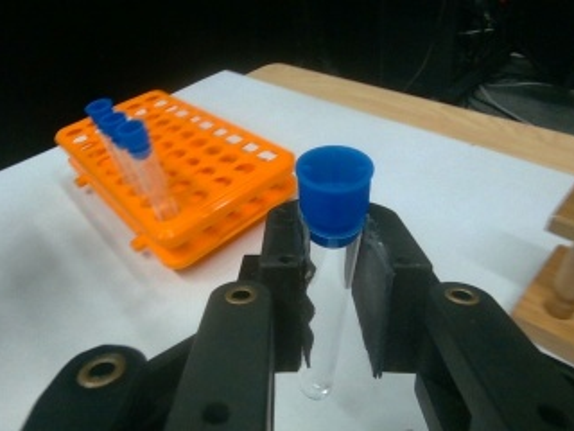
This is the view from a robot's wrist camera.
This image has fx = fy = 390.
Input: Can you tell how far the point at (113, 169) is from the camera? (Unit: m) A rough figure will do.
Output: 0.33 m
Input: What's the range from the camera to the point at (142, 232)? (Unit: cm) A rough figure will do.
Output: 29 cm
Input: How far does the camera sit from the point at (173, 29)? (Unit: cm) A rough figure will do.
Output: 114 cm
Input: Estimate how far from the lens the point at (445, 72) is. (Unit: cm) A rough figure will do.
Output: 147 cm
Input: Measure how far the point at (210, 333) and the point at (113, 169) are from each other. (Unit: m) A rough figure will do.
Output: 0.30 m
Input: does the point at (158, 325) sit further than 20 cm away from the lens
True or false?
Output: true
